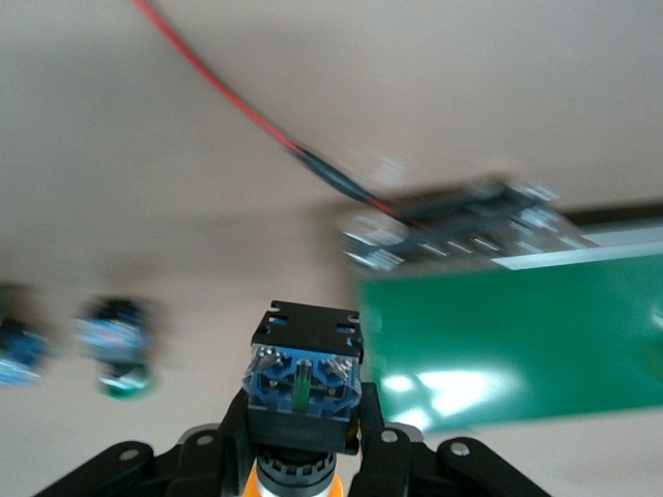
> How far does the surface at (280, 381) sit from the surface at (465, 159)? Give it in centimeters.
19.6 centimeters
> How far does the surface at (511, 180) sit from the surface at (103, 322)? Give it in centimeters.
30.0 centimeters
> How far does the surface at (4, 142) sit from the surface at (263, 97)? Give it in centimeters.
15.8 centimeters
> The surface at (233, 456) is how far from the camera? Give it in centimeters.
12.0 centimeters
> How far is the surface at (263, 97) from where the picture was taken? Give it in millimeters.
233 millimeters
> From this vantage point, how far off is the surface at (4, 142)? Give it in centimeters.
23.9 centimeters
